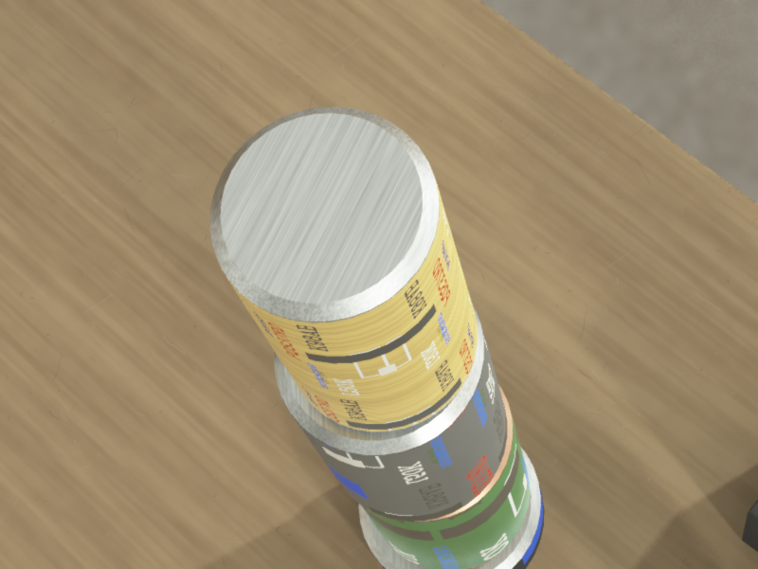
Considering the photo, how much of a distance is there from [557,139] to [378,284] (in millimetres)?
436

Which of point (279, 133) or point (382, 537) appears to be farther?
point (382, 537)

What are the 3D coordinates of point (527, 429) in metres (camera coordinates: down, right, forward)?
(0.070, 0.072, 0.851)

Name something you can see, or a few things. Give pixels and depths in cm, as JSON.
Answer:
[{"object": "can", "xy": [348, 266], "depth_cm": 48.4}]

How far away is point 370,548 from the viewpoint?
80.9 cm

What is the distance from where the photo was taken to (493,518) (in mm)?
735

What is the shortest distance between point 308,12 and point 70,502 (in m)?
0.291

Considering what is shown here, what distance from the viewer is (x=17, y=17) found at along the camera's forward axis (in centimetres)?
97.6

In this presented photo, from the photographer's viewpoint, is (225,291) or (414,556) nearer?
(414,556)

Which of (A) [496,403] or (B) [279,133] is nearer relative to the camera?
(B) [279,133]

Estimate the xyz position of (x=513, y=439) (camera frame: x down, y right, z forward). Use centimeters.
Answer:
(6.3, 5.4, 70.7)

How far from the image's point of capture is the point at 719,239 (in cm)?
87.0

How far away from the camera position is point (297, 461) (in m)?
0.862

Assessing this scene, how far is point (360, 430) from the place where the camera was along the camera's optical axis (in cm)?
59.1

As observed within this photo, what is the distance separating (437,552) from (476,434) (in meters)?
0.138

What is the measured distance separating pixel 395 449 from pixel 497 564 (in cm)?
21.8

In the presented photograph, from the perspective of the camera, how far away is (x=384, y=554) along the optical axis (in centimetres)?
80.4

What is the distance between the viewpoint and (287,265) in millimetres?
487
